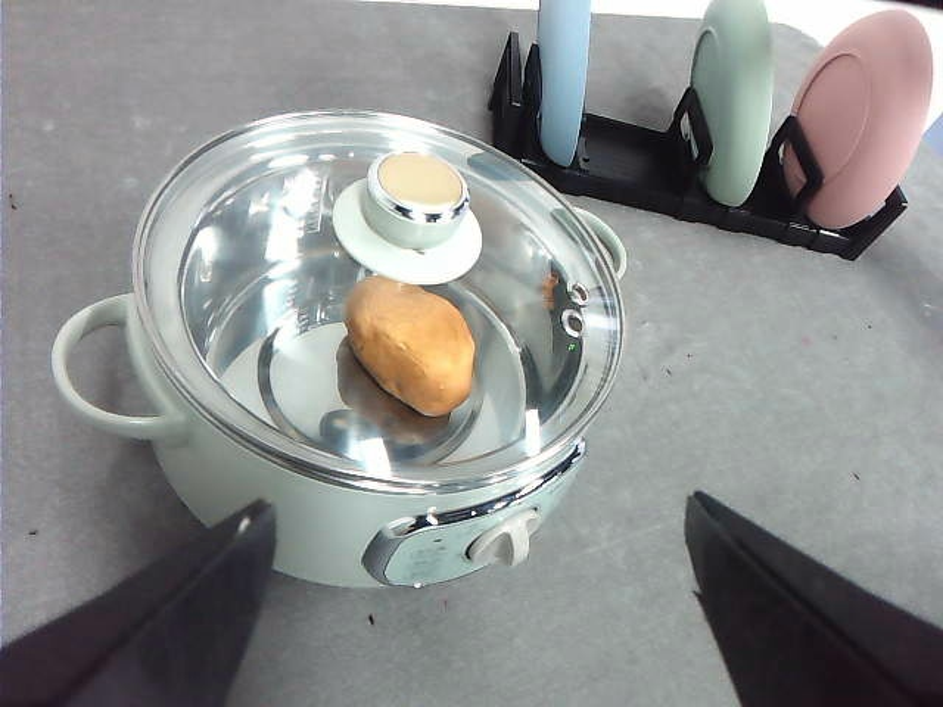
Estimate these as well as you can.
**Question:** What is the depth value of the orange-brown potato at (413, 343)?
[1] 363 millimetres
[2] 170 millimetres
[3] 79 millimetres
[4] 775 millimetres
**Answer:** 1

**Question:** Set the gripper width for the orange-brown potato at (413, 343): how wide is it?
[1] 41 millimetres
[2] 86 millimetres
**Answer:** 2

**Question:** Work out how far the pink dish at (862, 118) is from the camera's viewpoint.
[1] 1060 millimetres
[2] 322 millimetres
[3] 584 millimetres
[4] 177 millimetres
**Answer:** 3

